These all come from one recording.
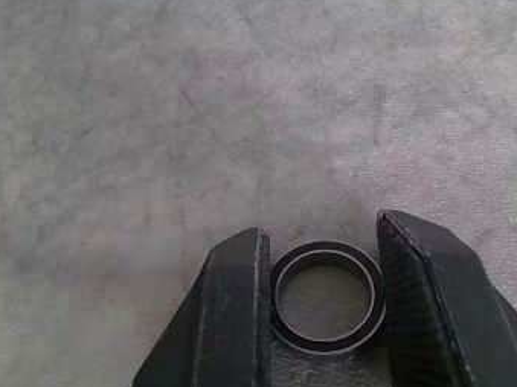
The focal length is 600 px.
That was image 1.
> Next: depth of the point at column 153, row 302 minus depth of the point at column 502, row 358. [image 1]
40 mm
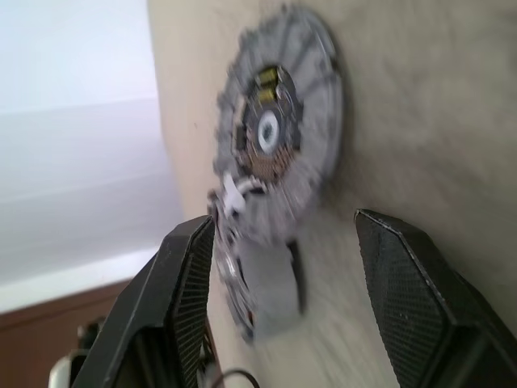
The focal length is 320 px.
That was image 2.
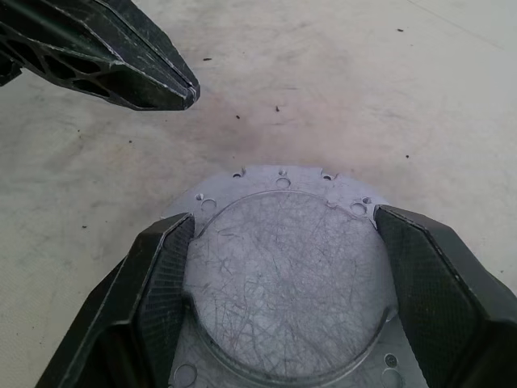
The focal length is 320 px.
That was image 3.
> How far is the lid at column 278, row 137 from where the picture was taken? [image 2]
123 mm
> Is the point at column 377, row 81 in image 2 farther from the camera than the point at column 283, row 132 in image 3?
no
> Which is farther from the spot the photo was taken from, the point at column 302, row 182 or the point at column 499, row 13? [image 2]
the point at column 302, row 182
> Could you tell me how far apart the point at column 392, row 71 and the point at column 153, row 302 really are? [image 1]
70 mm
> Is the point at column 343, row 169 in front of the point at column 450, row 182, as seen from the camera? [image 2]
no
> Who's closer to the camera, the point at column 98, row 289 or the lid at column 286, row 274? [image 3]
the point at column 98, row 289
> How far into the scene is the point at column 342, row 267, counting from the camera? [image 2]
124 mm
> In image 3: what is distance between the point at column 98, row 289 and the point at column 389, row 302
70 mm
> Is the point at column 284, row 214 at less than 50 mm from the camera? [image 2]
no
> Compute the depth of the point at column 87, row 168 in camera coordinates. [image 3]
158 mm
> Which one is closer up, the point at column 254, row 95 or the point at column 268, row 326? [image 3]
the point at column 268, row 326
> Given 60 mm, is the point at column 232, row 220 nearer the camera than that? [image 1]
no
